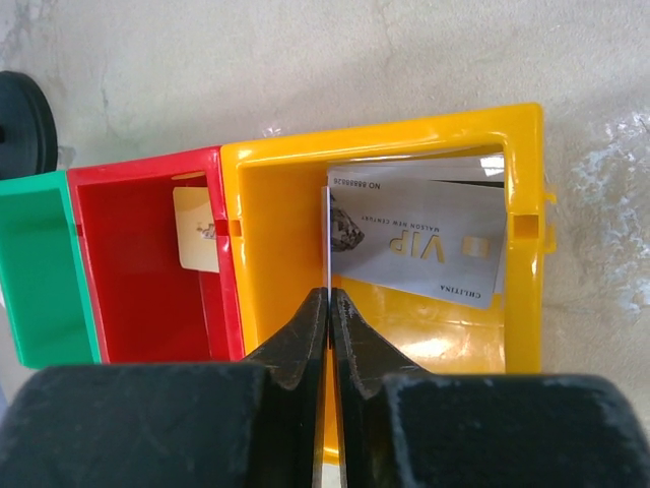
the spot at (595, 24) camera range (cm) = 15.9
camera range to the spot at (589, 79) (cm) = 16.3
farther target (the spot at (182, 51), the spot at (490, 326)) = spot at (182, 51)
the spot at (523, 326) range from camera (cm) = 12.1
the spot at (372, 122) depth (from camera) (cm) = 21.1
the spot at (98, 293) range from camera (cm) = 23.0
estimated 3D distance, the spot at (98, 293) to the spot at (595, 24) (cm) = 27.8
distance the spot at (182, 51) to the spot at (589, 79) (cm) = 23.9
